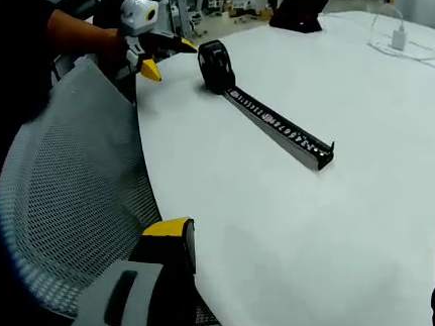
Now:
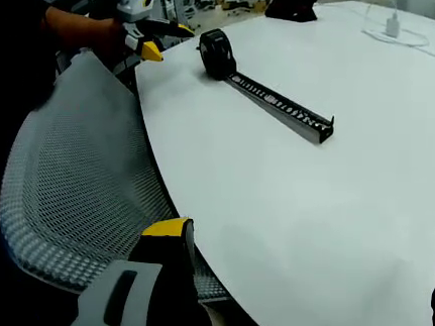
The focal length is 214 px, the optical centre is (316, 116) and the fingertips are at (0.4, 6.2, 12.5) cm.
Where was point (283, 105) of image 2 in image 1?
[281, 126]
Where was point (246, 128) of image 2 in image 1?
[242, 150]
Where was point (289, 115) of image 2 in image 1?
[286, 137]
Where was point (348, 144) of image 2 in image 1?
[348, 171]
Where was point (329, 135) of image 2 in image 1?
[329, 161]
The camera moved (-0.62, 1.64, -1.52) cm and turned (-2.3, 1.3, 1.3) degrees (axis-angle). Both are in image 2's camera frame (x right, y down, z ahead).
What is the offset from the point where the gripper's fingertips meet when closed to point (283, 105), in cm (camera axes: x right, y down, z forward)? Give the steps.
In image 1: (281, 126)
Lens distortion: small
Corrected for the turn = (281, 126) rotated by (2.3, -1.3, -1.3) degrees = (276, 118)
Parallax in y = 118 - 105 = 13 px
Pixels from centre = 118 - 116 = 2 px
Depth = (focal length · move down - pixels from centre · move ahead) / parallax = (214 · 1.64 - 2 · (-1.52)) / 13 = (350.96 - (-3.04)) / 13 = 354 / 13 = 27.2 cm
Right of the camera = (x - centre x) · depth / focal length = (283 - 316) · 27.2 / 214 = -4.2 cm
Down from the camera = (y - centre y) · depth / focal length = (105 - 116) · 27.2 / 214 = -1.4 cm
Offset = (right, down, depth) - fingertips = (-4.2, -1.4, 27.2) - (0.4, 6.2, 12.5) = (-4.6, -7.6, 14.7) cm
Between the fingers? no
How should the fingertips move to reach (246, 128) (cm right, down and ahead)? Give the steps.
In image 1: (242, 150)
Lens distortion: too large to triangulate
Depth ≈ 25.5 cm
Right of the camera ≈ -8.6 cm
Down from the camera ≈ 1.5 cm
Offset = (right, down, depth) - fingertips = (-8.6, 1.5, 25.5) - (0.4, 6.2, 12.5) = (-9.0, -4.7, 13.0) cm
Between the fingers? no
